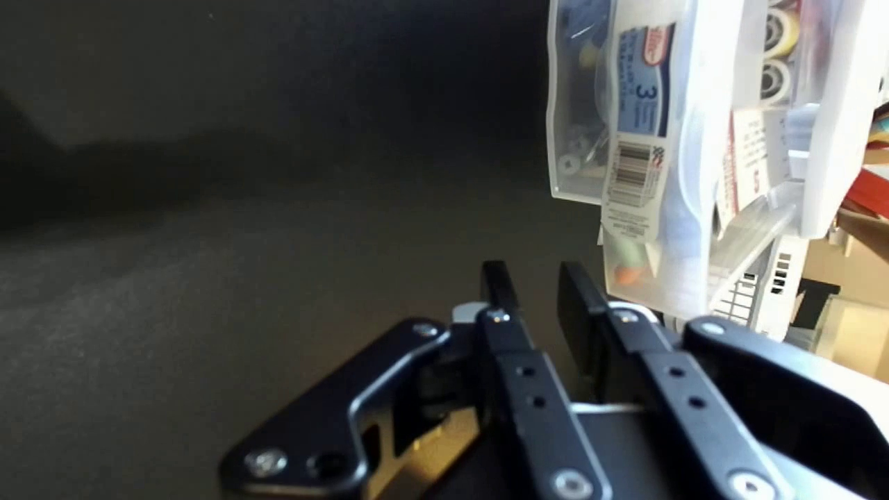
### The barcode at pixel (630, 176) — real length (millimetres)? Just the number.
24

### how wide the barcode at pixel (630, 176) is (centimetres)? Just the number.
1.4

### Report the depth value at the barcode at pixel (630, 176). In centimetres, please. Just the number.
19.9

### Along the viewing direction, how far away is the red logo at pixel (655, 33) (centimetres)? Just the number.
18.0

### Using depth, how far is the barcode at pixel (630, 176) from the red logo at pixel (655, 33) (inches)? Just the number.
2.0

